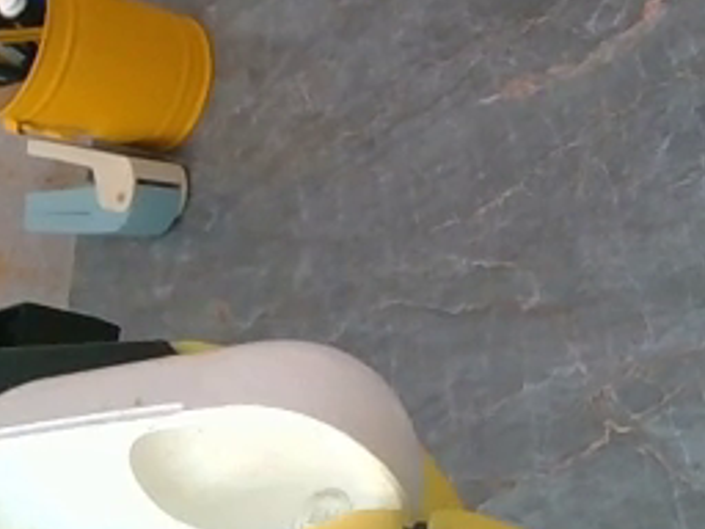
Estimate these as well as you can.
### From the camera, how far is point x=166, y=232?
27.3 in.

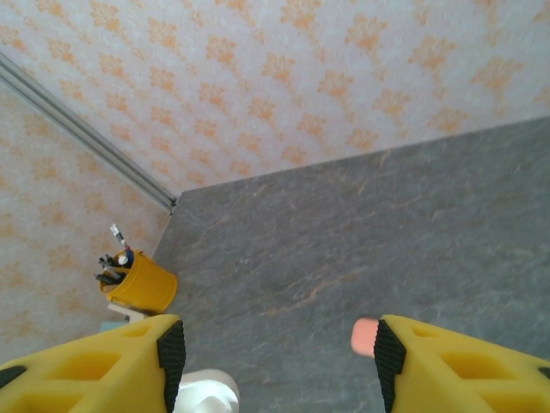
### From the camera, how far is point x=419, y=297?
17.2 in.

